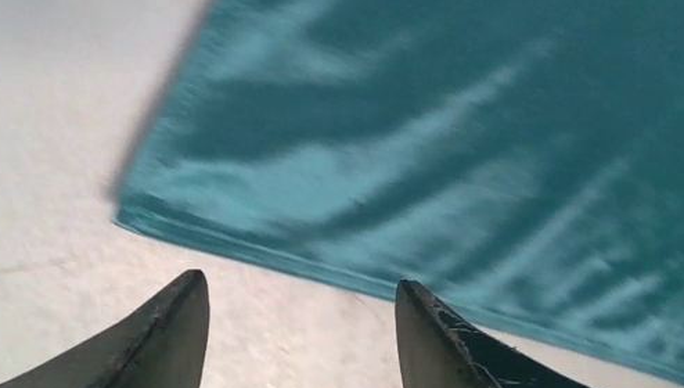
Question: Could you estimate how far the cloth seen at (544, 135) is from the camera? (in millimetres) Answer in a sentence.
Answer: I'd say 252 mm.

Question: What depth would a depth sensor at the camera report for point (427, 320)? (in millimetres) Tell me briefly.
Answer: 111 mm or so.

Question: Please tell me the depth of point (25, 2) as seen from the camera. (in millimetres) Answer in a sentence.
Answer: Its depth is about 152 mm.

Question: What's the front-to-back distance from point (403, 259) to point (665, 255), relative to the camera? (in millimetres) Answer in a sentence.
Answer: I'd say 82 mm.

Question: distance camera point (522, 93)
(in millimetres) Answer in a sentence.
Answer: That's 236 mm.

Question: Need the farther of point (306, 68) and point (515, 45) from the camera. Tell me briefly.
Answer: Looks like point (515, 45).

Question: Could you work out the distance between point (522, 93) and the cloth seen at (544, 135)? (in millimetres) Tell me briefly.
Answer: Roughly 25 mm.

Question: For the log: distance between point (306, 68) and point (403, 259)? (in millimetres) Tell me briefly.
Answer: About 99 mm, straight-line.

